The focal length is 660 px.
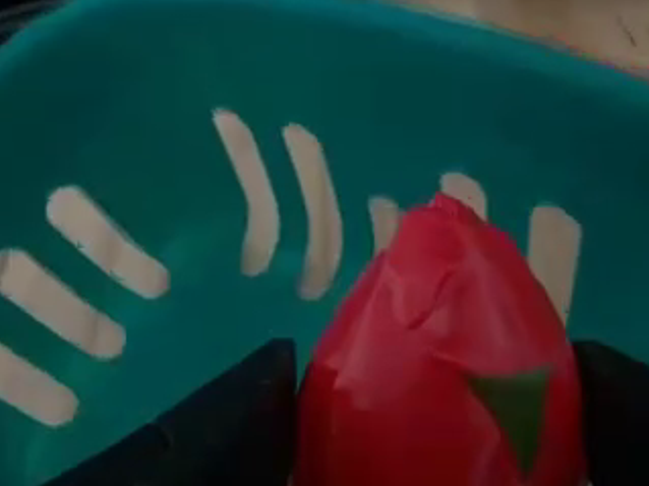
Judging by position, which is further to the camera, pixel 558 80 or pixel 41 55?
pixel 41 55

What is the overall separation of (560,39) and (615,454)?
228 millimetres

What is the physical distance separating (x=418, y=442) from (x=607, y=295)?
90mm

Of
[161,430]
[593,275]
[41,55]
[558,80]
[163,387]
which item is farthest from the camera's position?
[163,387]

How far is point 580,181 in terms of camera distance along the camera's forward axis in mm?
140

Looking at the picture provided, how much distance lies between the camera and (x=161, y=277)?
0.22 m

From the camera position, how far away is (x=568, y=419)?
90mm

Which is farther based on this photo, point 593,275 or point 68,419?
point 68,419

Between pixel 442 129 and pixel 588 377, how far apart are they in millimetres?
83

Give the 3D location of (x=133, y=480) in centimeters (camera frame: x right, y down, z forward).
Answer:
(-1.8, 2.3, 6.3)

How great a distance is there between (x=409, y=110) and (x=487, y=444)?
0.10m

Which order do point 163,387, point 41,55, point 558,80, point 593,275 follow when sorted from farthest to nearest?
point 163,387, point 41,55, point 593,275, point 558,80

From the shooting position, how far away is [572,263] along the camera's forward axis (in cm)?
15.9

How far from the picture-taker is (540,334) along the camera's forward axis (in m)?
0.09

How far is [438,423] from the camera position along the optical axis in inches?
3.36

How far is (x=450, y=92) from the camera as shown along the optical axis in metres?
0.15

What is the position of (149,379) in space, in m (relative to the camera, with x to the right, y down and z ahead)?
(-0.055, 0.043, 0.212)

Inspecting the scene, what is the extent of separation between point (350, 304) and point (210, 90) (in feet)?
0.38

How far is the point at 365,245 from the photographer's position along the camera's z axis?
0.21 meters

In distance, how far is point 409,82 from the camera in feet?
0.52

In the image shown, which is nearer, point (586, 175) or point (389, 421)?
point (389, 421)

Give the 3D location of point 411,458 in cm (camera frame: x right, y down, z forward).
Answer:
(1.2, 2.9, 8.6)
